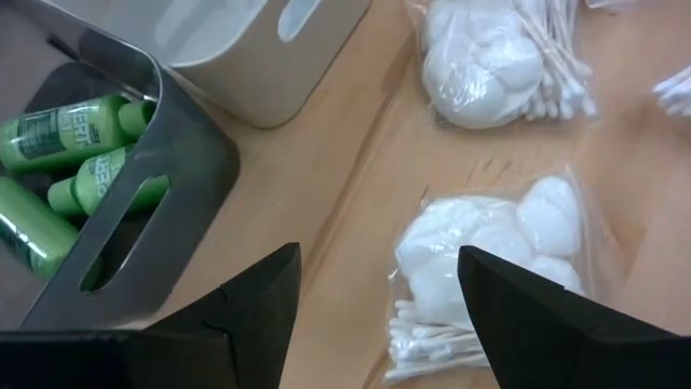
In gripper-forward terms, how far away is the white bin seen at (253, 48) from the tips, in mm? Reply in plain English. Answer: The white bin seen at (253, 48) is 57 millimetres ahead.
Robot, is the green mini bottle seen at (56, 136) under 300 millimetres from your finger tips? Reply YES or NO. Answer: YES
Move the end effector until it points at the grey bin seen at (68, 65) — how far in each direction, sideways and vertical, in mm? Reply in plain English. Answer: 215 millimetres to the left and 60 millimetres up in the gripper frame.
How far forward is the grey bin seen at (68, 65), measured from the fingertips along where the gripper points, in mm? Reply in plain English. Answer: Estimated 172 millimetres.
In this wrist-cam shot, is the white bin seen at (253, 48) right of the fingers? Reply YES or NO. Answer: NO
in the cam frame, jaws up or down toward the white bin seen at (253, 48)
Reply in plain English. Answer: Up, as the camera sees it.
